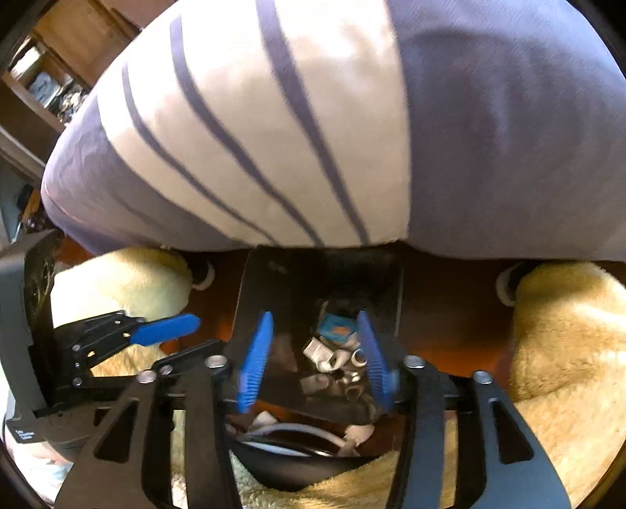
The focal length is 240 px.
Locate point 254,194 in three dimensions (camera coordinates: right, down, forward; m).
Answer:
(-0.044, -0.048, 0.175)

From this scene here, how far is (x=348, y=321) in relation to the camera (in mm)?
433

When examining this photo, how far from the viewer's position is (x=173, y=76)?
0.278 ft

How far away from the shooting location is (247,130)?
0.112 m

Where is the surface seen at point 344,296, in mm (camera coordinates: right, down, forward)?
(61, 75, 456)

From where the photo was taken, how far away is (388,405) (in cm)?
6.3

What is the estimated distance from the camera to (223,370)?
7.1 centimetres

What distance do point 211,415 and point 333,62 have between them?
0.417 ft

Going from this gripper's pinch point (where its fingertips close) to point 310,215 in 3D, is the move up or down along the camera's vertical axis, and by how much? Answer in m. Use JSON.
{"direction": "up", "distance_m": 0.071}

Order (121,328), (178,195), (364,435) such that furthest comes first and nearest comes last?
(364,435) → (178,195) → (121,328)

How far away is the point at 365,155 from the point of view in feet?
0.375

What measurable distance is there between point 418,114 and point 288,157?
0.247 feet

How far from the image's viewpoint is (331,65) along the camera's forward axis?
0.074 metres

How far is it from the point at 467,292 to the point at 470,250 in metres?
0.267

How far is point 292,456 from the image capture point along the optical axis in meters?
0.239

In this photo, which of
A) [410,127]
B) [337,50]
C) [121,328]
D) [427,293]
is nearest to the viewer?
[337,50]

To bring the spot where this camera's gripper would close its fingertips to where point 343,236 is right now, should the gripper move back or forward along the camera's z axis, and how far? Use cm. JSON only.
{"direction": "forward", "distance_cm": 10.3}

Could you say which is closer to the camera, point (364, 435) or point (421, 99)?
point (421, 99)

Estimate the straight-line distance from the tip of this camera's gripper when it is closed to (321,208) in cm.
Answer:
9.1

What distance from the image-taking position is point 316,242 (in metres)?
0.264

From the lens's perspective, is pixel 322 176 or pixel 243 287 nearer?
pixel 322 176

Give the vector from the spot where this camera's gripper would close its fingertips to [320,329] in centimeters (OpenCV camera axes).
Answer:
(1.4, 10.0, 32.1)

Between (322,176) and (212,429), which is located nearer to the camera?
(212,429)

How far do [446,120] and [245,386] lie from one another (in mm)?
130

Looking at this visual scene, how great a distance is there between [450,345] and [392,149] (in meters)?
0.428

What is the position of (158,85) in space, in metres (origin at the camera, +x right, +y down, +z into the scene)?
(-0.087, -0.098, 0.089)

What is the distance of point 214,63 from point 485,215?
190 millimetres
